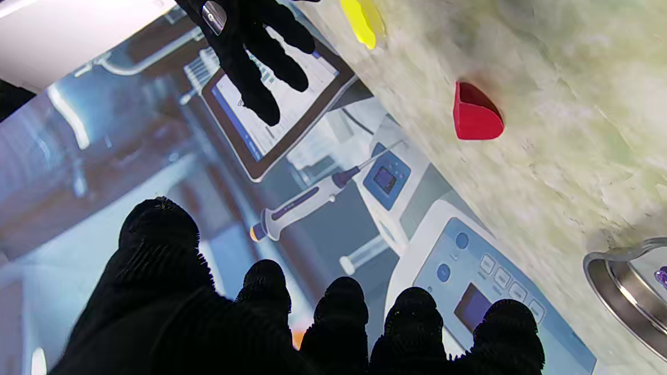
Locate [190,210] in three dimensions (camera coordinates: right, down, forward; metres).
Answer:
(-0.370, 0.058, 0.804)

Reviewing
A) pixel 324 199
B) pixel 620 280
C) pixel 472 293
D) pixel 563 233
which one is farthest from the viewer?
pixel 324 199

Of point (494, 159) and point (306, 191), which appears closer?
point (494, 159)

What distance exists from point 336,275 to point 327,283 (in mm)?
26

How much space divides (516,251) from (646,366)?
20.3cm

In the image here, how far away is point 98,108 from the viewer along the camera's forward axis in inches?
38.38

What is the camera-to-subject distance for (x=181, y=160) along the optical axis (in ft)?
2.82

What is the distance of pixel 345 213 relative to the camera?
70.9 cm

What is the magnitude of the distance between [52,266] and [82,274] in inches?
4.07

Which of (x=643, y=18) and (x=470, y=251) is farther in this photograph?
(x=470, y=251)

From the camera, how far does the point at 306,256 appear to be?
2.285 feet

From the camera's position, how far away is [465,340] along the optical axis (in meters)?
0.57

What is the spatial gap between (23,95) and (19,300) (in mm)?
3545

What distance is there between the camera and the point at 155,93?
0.96m

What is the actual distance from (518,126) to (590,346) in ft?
1.43

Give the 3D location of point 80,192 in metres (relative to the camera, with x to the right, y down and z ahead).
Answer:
(-0.732, 0.016, 0.888)

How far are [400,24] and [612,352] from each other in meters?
0.52

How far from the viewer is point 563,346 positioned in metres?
0.54

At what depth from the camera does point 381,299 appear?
0.63m

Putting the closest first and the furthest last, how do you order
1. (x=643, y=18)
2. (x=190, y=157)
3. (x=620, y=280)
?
(x=643, y=18) → (x=620, y=280) → (x=190, y=157)

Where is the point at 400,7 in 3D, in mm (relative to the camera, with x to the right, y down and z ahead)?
(71, -192, 336)

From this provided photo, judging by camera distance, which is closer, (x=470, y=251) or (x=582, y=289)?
(x=582, y=289)

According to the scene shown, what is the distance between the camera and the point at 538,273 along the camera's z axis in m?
0.50
